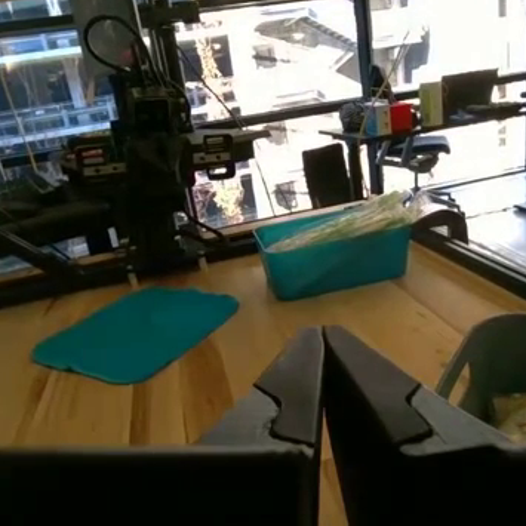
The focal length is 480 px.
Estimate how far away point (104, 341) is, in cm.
54.9
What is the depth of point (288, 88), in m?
3.600
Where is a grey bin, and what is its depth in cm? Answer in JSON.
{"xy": [525, 350], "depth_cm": 31.4}
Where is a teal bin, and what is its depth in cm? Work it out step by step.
Position in the image: (337, 265)
Opposite edges: (264, 265), (409, 236)
Apparent size = √((409 − 264)² + (265 − 236)²) = 148 px
Actual size ≈ 17.9 cm
Depth = focal length × actual size / apparent size = 480 × 17.9 / 148 = 58.1 cm
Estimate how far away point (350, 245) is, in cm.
57.4
